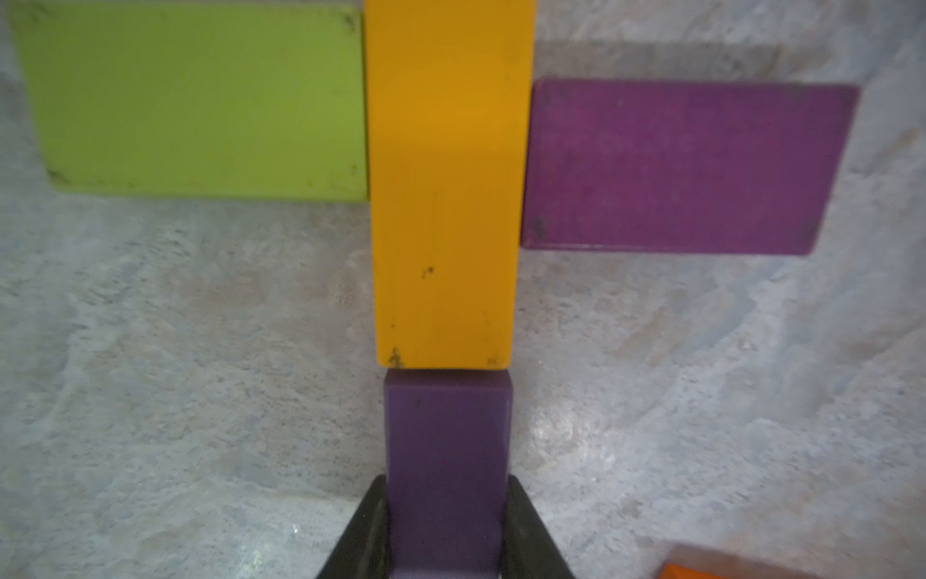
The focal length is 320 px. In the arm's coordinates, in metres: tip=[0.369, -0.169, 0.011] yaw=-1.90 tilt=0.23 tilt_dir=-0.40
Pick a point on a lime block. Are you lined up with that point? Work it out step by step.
Lime block: pixel (200, 100)
Where the gripper would land: (450, 487)
Error right in the image ≈ -0.044 m
Error up in the image ≈ 0.092 m
Image right, in the arm's axes = (cos(yaw), sin(yaw)) = (cos(-1.90), sin(-1.90)) = (-0.323, -0.946)
Image up, in the arm's axes = (-sin(yaw), cos(yaw)) = (0.946, -0.323)
Move = error right * image right + error up * image up = -0.044 * (-0.323, -0.946) + 0.092 * (0.946, -0.323) = (0.101, 0.012) m
Goal = tip + move = (0.369, -0.169) + (0.101, 0.012) = (0.470, -0.157) m
Distance to move = sqrt(0.101^2 + 0.012^2) = 0.102 m
Lined up (within 0.02 m)? 0.102 >= 0.02, so no
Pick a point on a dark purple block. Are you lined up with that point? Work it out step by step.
Dark purple block: pixel (445, 441)
Where the gripper would land: (450, 487)
Error right in the image ≈ -0.001 m
Error up in the image ≈ 0.026 m
Image right, in the arm's axes = (cos(yaw), sin(yaw)) = (cos(-1.90), sin(-1.90)) = (-0.323, -0.946)
Image up, in the arm's axes = (-sin(yaw), cos(yaw)) = (0.946, -0.323)
Move = error right * image right + error up * image up = -0.001 * (-0.323, -0.946) + 0.026 * (0.946, -0.323) = (0.025, -0.007) m
Goal = tip + move = (0.369, -0.169) + (0.025, -0.007) = (0.394, -0.176) m
Distance to move = sqrt(0.025^2 + (-0.007)^2) = 0.026 m
Lined up (within 0.02 m)? 0.026 >= 0.02, so no
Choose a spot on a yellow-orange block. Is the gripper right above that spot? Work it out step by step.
Yellow-orange block: pixel (442, 191)
Where the gripper would land: (450, 487)
Error right in the image ≈ -0.002 m
Error up in the image ≈ 0.077 m
Image right, in the arm's axes = (cos(yaw), sin(yaw)) = (cos(-1.90), sin(-1.90)) = (-0.323, -0.946)
Image up, in the arm's axes = (-sin(yaw), cos(yaw)) = (0.946, -0.323)
Move = error right * image right + error up * image up = -0.002 * (-0.323, -0.946) + 0.077 * (0.946, -0.323) = (0.073, -0.023) m
Goal = tip + move = (0.369, -0.169) + (0.073, -0.023) = (0.442, -0.192) m
Distance to move = sqrt(0.073^2 + (-0.023)^2) = 0.077 m
Lined up (within 0.02 m)? 0.077 >= 0.02, so no
